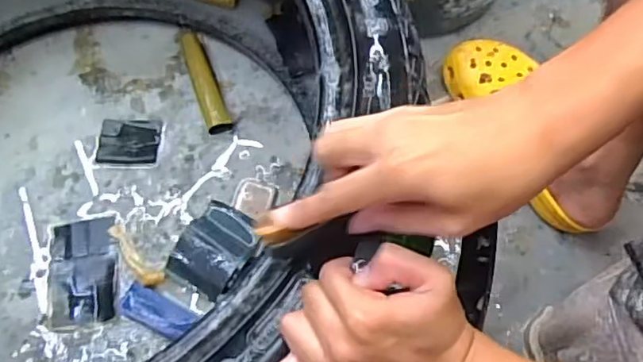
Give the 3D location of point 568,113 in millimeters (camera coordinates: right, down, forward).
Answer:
(117, -32, 273)

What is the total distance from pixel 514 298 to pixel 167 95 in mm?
476

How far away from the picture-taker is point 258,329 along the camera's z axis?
1.158 ft

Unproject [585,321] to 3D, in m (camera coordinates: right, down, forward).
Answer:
(0.225, 0.120, 0.492)

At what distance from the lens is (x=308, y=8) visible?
1.592 feet

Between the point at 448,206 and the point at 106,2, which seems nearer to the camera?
the point at 448,206

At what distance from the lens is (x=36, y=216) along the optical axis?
65.6 centimetres

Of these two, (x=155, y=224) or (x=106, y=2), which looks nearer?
(x=155, y=224)

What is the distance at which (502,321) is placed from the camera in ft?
2.011

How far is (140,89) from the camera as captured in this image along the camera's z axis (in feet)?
2.389

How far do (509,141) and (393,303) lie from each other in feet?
0.341

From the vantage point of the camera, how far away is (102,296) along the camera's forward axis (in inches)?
24.06

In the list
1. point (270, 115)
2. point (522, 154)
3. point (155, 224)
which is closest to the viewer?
point (522, 154)

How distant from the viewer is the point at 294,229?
1.062 feet

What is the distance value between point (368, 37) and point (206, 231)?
0.285 m

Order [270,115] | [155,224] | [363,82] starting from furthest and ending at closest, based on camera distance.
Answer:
[270,115] → [155,224] → [363,82]

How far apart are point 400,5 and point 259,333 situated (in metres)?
0.287

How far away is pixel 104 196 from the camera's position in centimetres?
66.0

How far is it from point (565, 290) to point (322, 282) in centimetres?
39.1

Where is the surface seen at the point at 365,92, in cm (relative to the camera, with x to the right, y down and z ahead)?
(3.3, -6.6, 42.7)

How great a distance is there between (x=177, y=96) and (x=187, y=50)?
0.059 meters

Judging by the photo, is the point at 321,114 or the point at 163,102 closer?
the point at 321,114

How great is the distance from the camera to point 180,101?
0.722 metres
